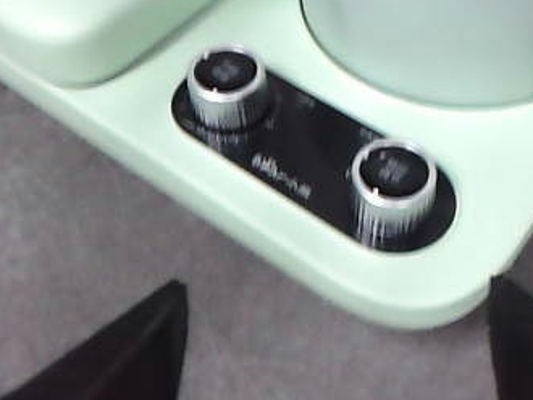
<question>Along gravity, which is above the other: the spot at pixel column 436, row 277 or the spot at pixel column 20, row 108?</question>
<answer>spot at pixel column 436, row 277</answer>
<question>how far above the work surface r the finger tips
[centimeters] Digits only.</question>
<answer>18.5</answer>
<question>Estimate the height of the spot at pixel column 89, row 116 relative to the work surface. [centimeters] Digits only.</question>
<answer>5.4</answer>
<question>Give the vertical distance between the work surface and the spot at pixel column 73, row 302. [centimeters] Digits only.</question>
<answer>0.0</answer>
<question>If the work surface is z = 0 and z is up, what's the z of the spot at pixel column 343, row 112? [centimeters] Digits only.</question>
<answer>5.6</answer>
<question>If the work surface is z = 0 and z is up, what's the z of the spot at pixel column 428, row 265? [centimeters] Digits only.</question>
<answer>5.5</answer>
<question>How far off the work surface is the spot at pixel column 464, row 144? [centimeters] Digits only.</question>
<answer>5.5</answer>
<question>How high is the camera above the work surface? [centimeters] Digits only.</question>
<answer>29.9</answer>
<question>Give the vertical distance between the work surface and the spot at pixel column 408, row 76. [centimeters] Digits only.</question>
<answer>7.0</answer>
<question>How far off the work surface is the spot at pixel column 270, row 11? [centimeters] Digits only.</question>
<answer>5.6</answer>
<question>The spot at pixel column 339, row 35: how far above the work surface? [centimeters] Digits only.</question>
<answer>7.4</answer>
